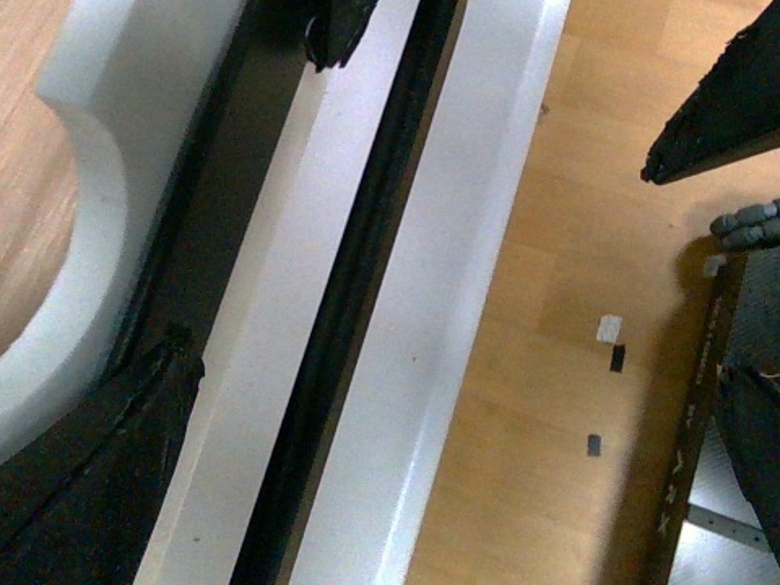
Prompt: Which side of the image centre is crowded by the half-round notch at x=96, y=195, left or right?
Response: left

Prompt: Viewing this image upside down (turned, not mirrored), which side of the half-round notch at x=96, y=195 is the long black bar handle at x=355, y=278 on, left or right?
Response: left

